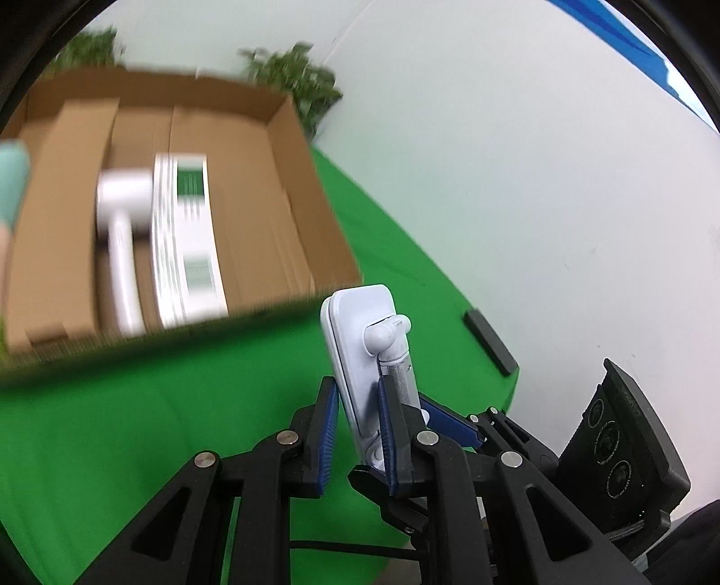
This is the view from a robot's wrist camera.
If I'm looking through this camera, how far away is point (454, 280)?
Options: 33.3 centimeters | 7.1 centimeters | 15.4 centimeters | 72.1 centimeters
72.1 centimeters
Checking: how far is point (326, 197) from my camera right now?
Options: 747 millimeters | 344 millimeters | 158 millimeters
344 millimeters
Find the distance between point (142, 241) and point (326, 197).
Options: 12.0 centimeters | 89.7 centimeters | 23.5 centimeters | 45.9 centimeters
23.5 centimeters
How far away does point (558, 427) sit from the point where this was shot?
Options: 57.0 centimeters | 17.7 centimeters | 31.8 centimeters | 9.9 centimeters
57.0 centimeters
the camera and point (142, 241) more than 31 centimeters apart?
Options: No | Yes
No
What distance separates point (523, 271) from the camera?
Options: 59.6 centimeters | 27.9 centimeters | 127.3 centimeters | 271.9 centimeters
59.6 centimeters
